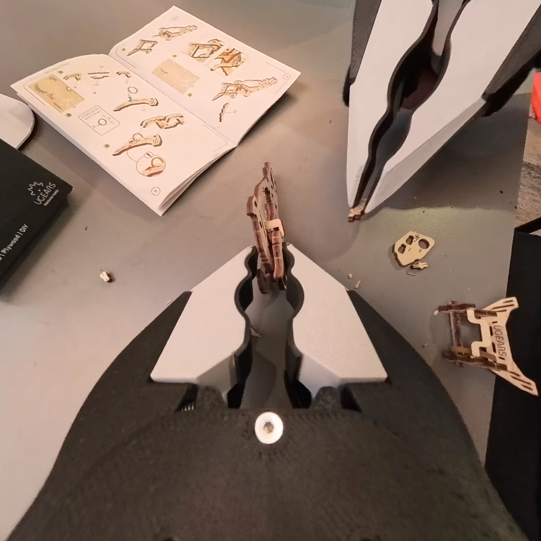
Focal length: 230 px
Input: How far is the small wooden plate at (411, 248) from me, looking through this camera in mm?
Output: 166 mm
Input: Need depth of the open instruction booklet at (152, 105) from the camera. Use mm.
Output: 192 mm
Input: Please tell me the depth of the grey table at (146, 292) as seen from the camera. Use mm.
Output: 157 mm
